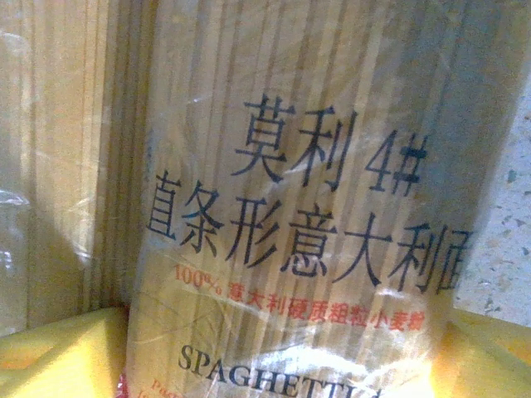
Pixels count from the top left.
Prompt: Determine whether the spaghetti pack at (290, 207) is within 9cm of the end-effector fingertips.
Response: Yes.

